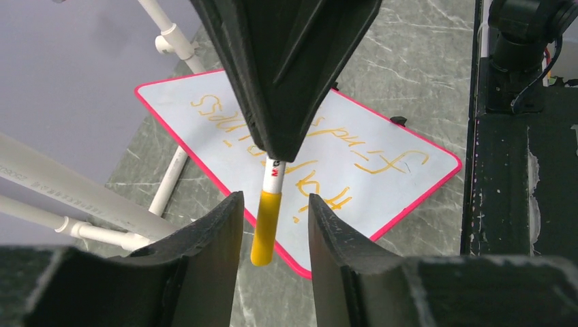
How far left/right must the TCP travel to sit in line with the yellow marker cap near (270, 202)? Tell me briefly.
0.1 inches left or so.

